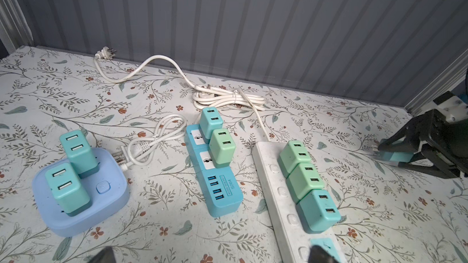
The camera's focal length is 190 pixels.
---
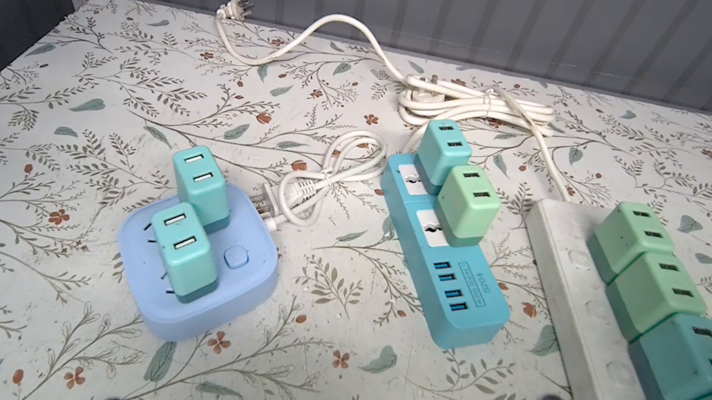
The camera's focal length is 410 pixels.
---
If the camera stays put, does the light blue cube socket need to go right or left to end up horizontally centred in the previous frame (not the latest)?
Left
